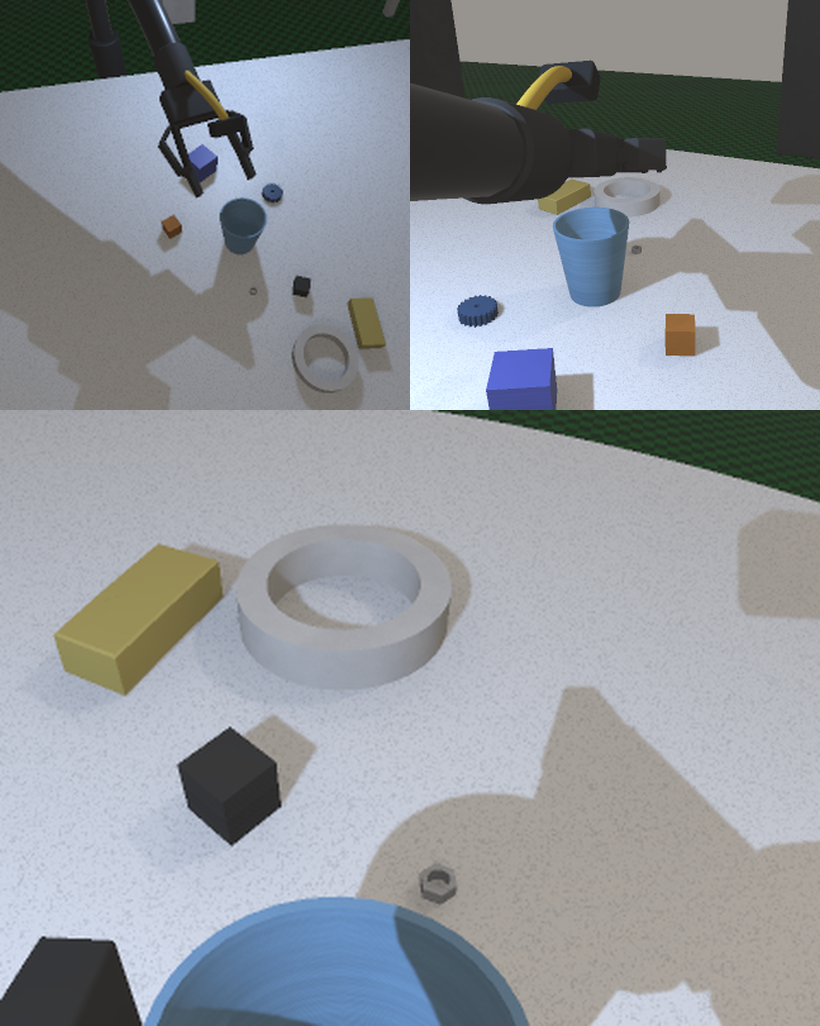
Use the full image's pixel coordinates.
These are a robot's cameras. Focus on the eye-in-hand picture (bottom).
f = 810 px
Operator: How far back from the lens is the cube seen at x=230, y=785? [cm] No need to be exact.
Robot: I'd estimate 30 cm.
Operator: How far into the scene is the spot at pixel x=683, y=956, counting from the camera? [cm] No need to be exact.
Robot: That's 28 cm.
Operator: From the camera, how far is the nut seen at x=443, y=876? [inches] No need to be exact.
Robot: 12 in or so.
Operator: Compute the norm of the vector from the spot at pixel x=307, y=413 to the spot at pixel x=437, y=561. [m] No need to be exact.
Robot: Best guess: 0.25 m.
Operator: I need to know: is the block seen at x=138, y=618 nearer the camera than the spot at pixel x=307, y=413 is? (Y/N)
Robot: Y
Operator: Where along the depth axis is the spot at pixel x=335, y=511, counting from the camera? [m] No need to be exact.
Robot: The depth is 0.48 m.
